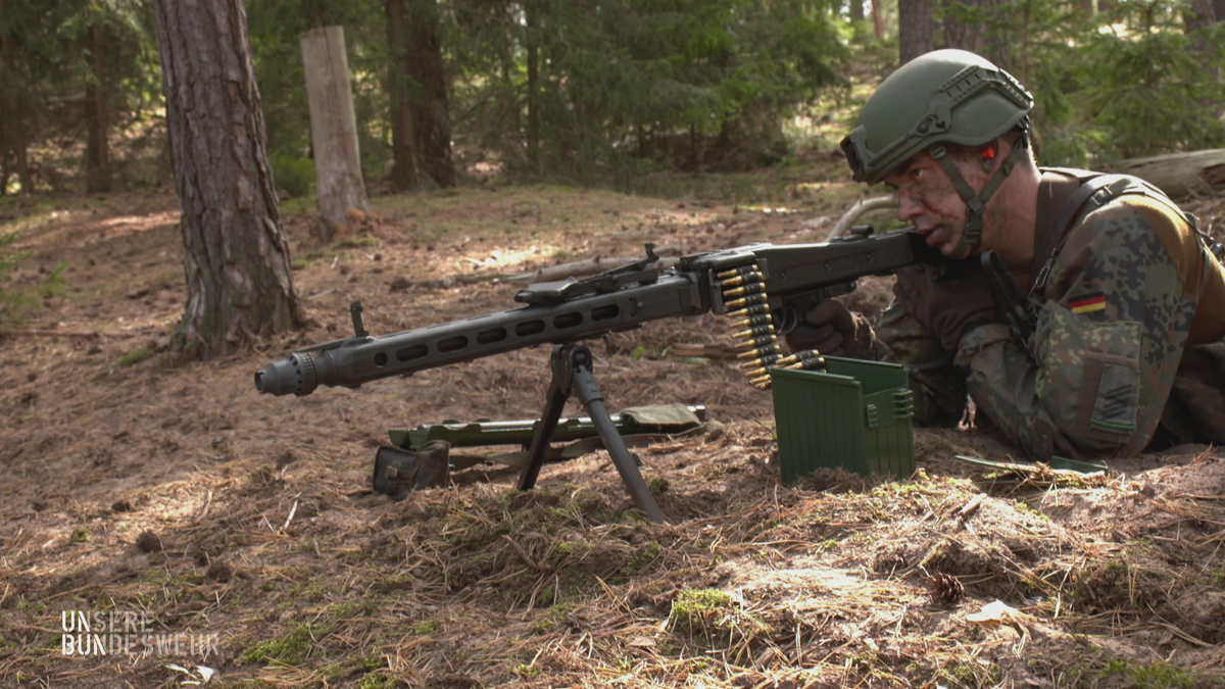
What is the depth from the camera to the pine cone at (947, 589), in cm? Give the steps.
Edge pixels: (927, 588), (964, 588)
Real span across the line of sight ≈ 10.7 cm
Apparent span = 964 - 927 = 37 px
Focal length ≈ 990 px
Distance from the camera = focal length · real span / apparent span = 990 · 10.7 / 37 = 286.3 cm
